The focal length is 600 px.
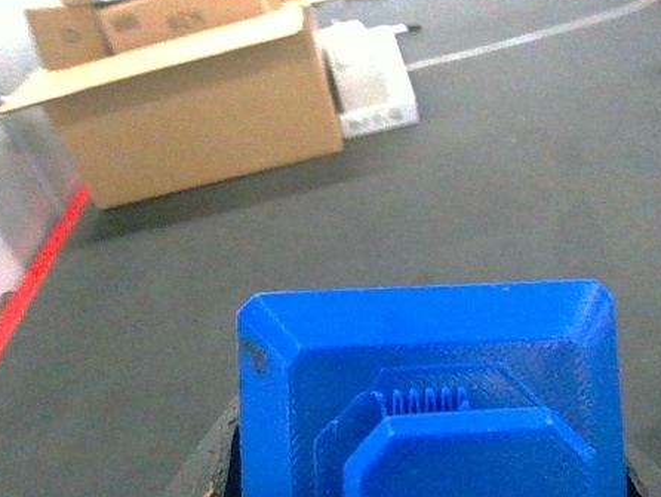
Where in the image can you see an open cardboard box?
(190, 92)

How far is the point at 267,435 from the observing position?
0.069m

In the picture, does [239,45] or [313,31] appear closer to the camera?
[239,45]

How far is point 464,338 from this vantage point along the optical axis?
0.069 m

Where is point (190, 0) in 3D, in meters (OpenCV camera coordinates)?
(-0.218, -0.388, 0.971)

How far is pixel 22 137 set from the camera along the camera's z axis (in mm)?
1127

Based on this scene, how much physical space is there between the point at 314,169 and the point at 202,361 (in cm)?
45.8

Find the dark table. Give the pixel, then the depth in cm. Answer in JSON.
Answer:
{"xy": [464, 159], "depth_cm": 94.3}

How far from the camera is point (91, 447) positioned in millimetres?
627

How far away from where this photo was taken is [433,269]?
725mm

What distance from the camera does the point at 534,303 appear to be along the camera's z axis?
7.4 centimetres

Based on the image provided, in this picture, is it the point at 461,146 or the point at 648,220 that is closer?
the point at 648,220

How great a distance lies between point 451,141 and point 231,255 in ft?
1.354

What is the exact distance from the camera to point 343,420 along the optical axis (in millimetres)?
68

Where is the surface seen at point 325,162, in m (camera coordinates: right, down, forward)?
(-0.007, -0.149, 1.062)

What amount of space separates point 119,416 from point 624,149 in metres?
0.751

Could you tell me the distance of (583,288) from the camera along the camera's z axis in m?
0.076

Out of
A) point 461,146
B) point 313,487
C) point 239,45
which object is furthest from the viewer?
point 461,146

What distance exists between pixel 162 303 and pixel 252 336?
786 mm
